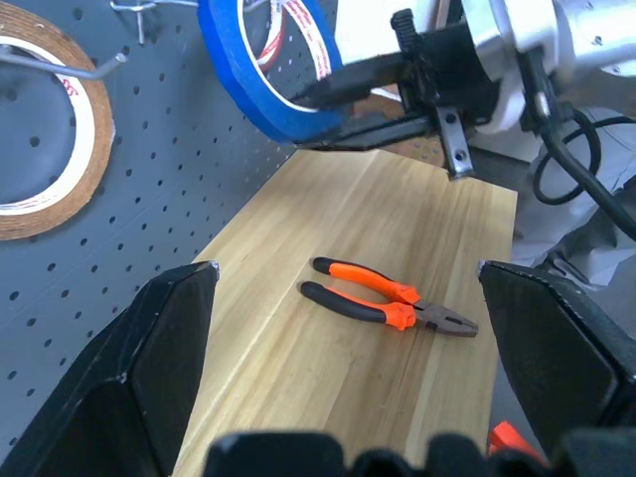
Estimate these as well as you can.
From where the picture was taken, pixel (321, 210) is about 435 millimeters away.
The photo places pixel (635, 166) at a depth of 721 millimeters.
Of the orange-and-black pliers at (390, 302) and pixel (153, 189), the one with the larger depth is the orange-and-black pliers at (390, 302).
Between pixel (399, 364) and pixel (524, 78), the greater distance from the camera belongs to pixel (399, 364).
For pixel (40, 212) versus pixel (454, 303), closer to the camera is pixel (40, 212).
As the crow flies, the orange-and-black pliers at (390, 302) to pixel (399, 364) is 60 millimeters.
